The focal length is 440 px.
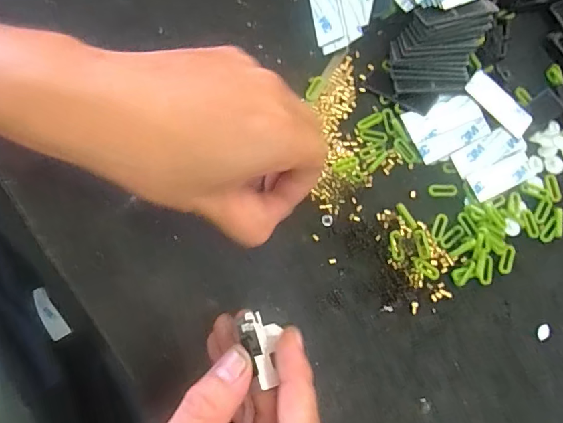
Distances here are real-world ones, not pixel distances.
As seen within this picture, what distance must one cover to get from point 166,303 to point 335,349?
4.34 inches

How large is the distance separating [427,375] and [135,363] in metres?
0.18

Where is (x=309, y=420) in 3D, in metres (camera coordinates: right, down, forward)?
(0.013, 0.094, 0.197)

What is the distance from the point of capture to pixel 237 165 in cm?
19.8

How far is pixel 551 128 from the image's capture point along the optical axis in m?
0.30

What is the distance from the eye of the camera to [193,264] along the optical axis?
0.916 ft

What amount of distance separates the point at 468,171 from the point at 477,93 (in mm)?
53

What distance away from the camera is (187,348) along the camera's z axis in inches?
10.53

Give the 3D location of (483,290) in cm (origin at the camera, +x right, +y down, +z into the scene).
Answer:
(13.2, 5.2, 28.3)

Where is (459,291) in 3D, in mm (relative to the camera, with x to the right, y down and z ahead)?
(115, 52, 282)

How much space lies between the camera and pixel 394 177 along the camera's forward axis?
0.30 metres

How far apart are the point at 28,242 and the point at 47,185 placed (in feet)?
0.51

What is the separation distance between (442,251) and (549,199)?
0.08 metres

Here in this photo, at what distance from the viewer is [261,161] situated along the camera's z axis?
20.1cm

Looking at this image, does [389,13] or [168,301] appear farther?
[389,13]

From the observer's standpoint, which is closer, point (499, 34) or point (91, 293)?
point (91, 293)

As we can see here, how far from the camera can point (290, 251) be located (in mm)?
282

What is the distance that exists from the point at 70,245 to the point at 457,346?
10.00 inches

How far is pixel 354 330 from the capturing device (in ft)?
0.90

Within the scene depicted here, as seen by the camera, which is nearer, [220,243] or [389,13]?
[220,243]

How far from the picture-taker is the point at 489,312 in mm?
281
